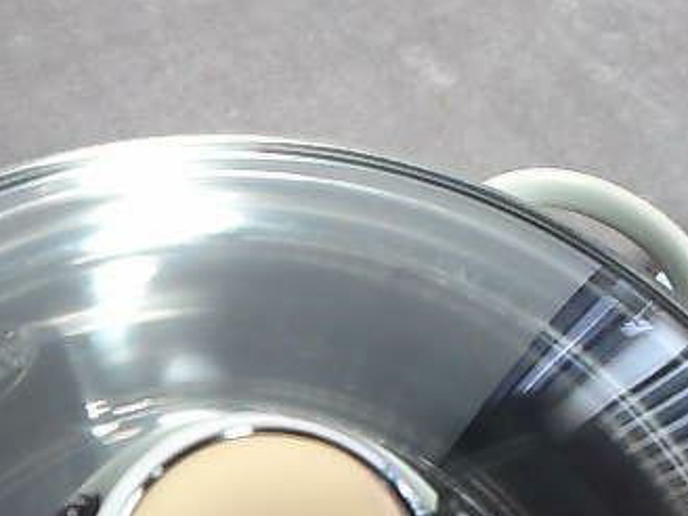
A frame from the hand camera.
Operator: Taking 12 cm as the threshold, is the lid seen at (210, 374) beyond it from the camera?
Robot: yes
Operator: depth check: the point at (256, 215) vs the point at (101, 97), which is farther
Robot: the point at (101, 97)
Operator: What's the depth of the point at (277, 376) in this frame in centimeters?
Robot: around 23.3 cm
Operator: What's the depth of the point at (265, 223) in this frame in centimeters?
Robot: around 22.4 cm
Operator: How far are the lid seen at (210, 374) and the point at (160, 202) from each other in centimeters?
Robot: around 4.4 cm
Operator: Distance, the point at (277, 376) to the point at (670, 347) in centimeters?
Robot: around 8.9 cm
Operator: How far is the point at (160, 202) from me, looking through this camera in centimeters?
Robot: around 22.0 cm
